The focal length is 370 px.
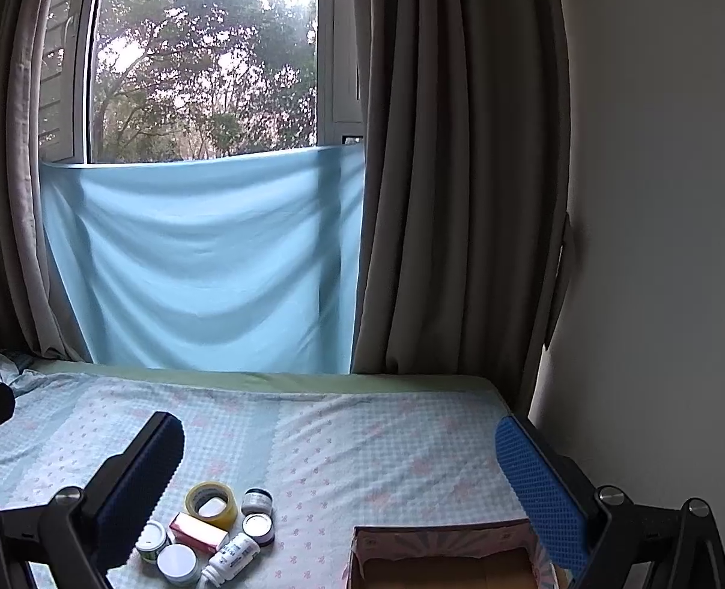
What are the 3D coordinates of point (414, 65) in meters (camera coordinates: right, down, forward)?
(0.128, -0.534, 0.734)

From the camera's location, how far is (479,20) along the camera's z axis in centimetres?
67.6

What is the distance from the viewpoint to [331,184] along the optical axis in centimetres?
105.8

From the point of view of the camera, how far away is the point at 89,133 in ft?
3.171

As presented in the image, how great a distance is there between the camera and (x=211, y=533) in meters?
0.485

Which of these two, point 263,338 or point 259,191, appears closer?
point 259,191

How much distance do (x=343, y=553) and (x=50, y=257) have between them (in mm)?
1333

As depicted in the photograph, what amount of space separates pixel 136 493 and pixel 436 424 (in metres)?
0.824

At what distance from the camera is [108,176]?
0.980 m

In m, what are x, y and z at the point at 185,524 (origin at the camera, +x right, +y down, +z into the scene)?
(-0.300, 0.396, 0.490)

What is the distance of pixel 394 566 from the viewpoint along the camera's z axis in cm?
47.6

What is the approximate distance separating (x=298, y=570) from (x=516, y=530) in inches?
14.17

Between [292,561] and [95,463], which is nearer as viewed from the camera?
[292,561]

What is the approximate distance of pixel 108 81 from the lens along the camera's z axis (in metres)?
0.913

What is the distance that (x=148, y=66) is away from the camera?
916mm

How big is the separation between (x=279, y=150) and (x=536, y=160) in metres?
0.737

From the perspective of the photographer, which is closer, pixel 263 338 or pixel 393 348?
pixel 393 348
